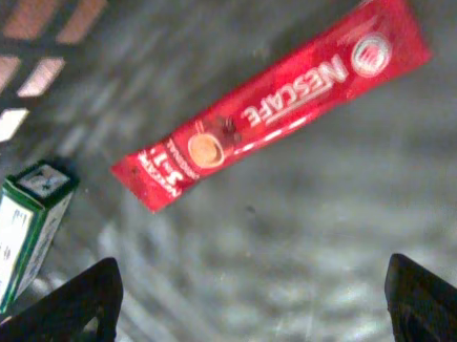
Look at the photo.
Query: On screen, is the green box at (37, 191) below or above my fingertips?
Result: above
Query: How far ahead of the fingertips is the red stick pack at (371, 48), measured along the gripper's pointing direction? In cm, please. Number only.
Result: 7.1
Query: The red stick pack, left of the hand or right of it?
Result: right
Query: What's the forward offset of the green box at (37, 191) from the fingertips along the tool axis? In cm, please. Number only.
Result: 7.9
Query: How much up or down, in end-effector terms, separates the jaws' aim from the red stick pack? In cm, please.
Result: up by 5.0
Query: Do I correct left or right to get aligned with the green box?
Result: left
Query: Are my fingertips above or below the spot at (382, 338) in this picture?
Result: above
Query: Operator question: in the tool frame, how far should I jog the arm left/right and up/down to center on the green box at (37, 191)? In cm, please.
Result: left by 11.4, down by 2.3
